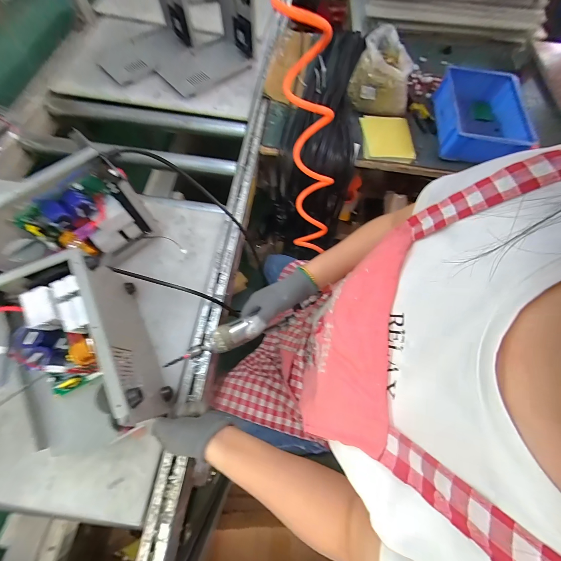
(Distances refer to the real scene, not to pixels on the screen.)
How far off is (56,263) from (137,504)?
39.4cm

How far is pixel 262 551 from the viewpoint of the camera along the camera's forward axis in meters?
0.606

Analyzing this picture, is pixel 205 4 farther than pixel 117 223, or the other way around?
pixel 205 4

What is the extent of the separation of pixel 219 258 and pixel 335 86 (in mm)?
740

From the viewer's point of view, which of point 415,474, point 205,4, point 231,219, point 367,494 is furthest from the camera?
point 205,4

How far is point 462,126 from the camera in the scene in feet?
2.677

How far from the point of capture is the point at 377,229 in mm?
418

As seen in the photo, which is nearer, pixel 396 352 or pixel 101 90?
pixel 396 352

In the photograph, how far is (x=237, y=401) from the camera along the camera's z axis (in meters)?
0.538

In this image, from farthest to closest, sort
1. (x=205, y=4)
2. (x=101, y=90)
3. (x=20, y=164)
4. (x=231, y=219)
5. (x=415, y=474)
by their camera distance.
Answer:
1. (x=205, y=4)
2. (x=101, y=90)
3. (x=20, y=164)
4. (x=231, y=219)
5. (x=415, y=474)

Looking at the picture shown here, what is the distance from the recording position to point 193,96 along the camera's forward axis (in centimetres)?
74.0

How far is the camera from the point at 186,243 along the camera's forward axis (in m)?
0.569

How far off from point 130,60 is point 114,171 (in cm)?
60.2

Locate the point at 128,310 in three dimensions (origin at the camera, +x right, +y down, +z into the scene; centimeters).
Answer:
(-29.8, 5.9, 49.4)

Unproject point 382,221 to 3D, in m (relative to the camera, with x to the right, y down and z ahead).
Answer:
(0.174, -0.102, 0.431)

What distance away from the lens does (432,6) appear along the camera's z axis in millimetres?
842

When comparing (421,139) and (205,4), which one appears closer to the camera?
(421,139)

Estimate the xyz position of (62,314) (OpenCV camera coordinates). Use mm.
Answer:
(-317, 50, 364)

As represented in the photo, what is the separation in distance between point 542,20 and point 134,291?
1.629 m

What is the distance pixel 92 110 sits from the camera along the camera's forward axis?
745 mm

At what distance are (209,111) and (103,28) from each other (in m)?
0.448

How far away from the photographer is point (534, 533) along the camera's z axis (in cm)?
12.9

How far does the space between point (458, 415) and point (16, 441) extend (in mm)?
644
